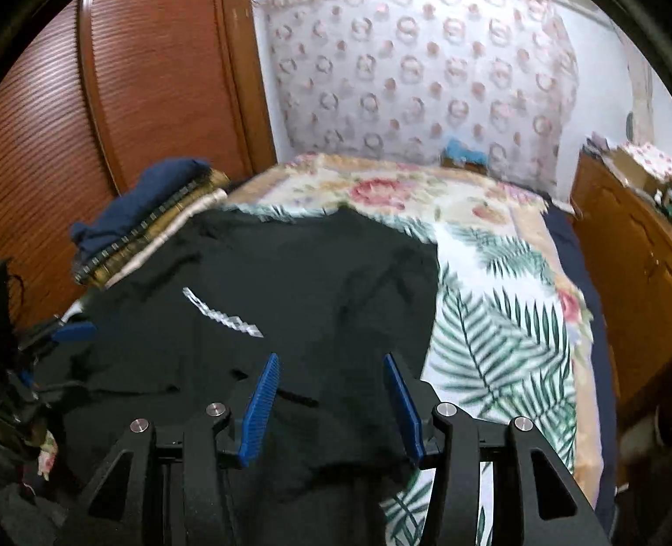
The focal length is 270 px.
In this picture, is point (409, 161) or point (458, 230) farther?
point (409, 161)

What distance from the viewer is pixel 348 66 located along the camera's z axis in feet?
5.090

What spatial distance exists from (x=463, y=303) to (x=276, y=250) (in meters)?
0.220

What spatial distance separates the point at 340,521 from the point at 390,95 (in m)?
2.085

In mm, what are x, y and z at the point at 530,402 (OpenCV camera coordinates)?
(159, 102, 161)

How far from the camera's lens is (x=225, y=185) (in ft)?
1.554

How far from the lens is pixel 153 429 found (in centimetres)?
6.0

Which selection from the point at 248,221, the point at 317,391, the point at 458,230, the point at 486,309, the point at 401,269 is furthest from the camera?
the point at 248,221

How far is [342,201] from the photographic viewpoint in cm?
102.1

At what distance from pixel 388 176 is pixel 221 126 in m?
0.822

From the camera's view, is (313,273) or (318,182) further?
(318,182)

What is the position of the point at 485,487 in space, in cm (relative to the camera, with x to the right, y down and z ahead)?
(10.4, 14.4, 12.2)

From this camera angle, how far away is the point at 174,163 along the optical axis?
378 mm

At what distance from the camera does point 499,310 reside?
0.762 feet

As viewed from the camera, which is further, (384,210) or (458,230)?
(384,210)

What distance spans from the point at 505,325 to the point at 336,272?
0.584 feet

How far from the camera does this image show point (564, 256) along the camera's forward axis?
2.266ft

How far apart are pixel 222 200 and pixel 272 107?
77.98 inches

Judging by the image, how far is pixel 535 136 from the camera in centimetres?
128.5

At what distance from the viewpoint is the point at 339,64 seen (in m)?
1.562

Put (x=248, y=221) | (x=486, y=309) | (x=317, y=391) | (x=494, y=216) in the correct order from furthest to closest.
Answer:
(x=494, y=216) → (x=248, y=221) → (x=486, y=309) → (x=317, y=391)

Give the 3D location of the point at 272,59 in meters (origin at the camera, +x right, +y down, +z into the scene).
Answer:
(-0.489, -1.718, 1.645)

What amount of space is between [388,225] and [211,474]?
32.4 cm
